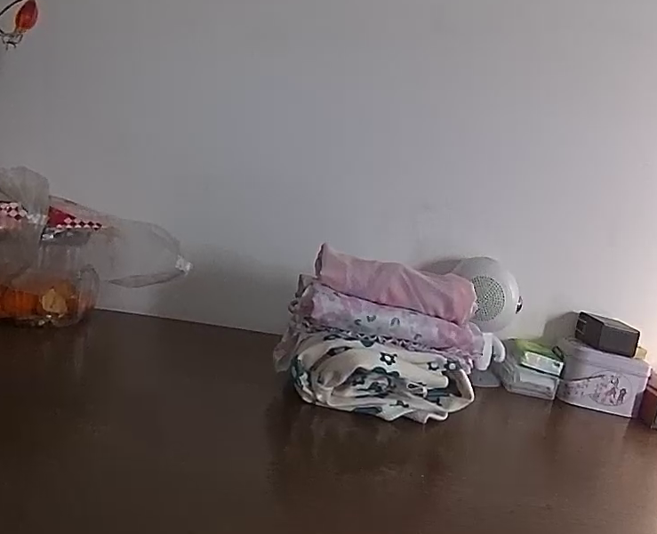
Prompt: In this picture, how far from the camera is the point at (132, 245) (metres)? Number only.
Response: 0.647

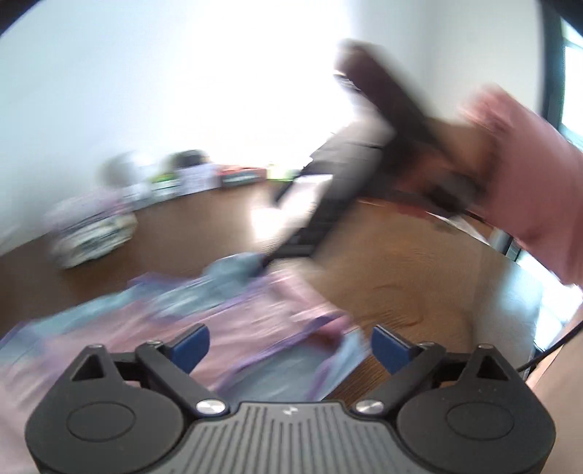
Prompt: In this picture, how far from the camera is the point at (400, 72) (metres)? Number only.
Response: 0.914

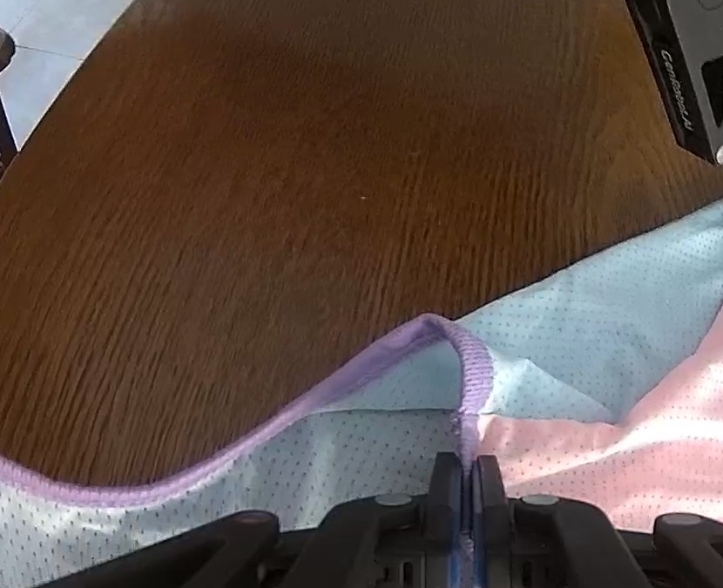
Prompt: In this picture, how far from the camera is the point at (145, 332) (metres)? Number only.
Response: 0.177

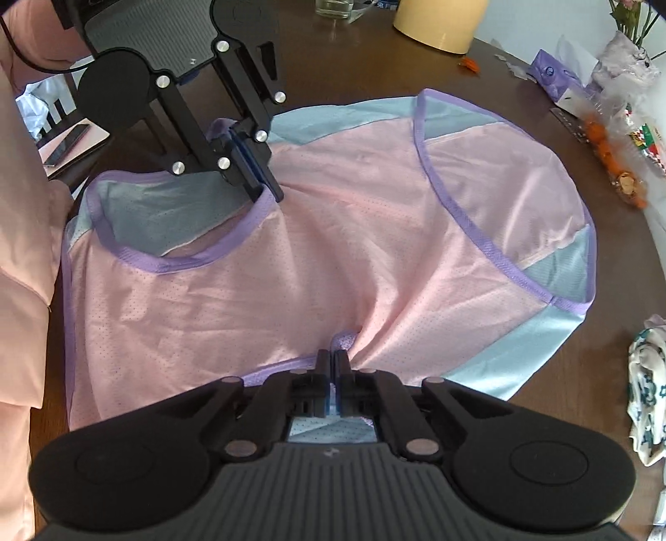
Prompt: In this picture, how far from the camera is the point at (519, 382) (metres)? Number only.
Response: 0.185

